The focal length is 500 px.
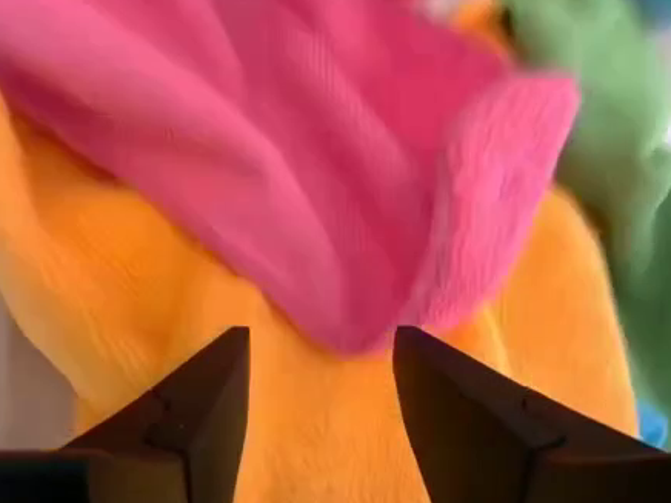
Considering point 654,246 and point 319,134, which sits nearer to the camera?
point 319,134

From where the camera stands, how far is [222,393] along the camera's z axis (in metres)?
0.073

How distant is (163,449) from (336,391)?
8.2 centimetres

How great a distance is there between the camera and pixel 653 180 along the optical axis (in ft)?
0.701

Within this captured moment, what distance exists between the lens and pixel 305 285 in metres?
0.139

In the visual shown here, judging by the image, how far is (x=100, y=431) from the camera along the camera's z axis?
5.9 cm

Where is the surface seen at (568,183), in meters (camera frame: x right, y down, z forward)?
(0.101, -0.030, 0.231)

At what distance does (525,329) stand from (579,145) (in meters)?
0.097

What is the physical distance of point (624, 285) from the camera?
0.238 m

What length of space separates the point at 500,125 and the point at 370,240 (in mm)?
49

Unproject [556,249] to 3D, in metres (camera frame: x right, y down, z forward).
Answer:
(0.079, 0.000, 0.191)

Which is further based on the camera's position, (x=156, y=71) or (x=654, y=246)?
(x=654, y=246)

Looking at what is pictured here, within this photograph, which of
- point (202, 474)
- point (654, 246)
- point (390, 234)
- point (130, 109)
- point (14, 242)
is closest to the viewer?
point (202, 474)

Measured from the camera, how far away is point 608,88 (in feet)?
0.760

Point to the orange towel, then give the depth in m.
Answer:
(302, 428), 0.125 m

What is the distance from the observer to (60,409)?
0.134 meters

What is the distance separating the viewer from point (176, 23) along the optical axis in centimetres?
16.3

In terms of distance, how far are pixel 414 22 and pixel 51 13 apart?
0.124 metres
